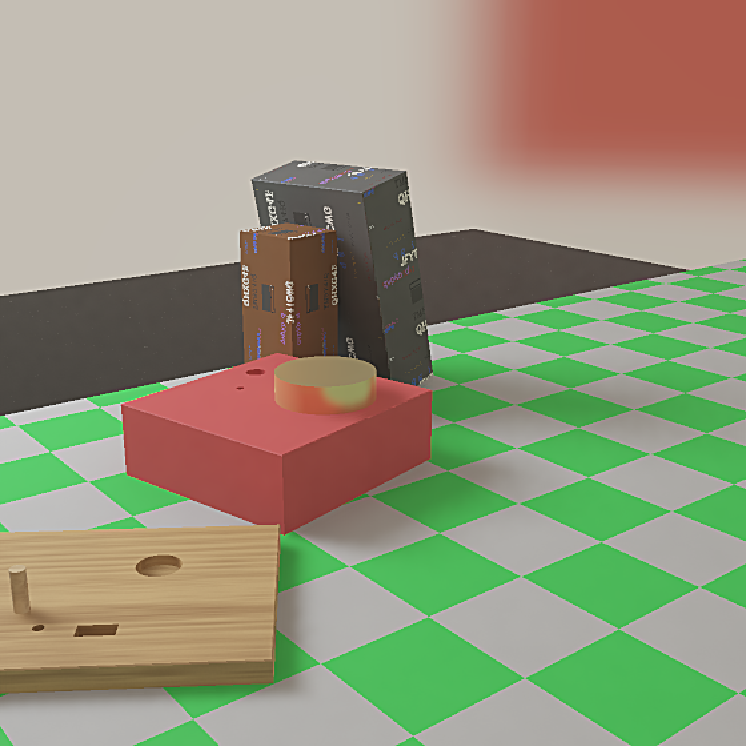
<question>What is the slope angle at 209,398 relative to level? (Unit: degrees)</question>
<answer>0</answer>
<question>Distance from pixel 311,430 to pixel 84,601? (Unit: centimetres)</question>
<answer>14</answer>
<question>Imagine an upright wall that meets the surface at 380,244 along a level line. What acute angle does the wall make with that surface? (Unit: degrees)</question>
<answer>0</answer>
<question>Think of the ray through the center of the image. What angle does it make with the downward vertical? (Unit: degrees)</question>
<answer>72</answer>
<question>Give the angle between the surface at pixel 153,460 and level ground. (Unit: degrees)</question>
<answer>90</answer>
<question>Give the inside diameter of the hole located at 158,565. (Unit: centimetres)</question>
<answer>2</answer>
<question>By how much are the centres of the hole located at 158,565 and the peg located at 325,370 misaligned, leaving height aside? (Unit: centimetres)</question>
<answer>14</answer>
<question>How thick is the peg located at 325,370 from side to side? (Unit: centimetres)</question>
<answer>5</answer>
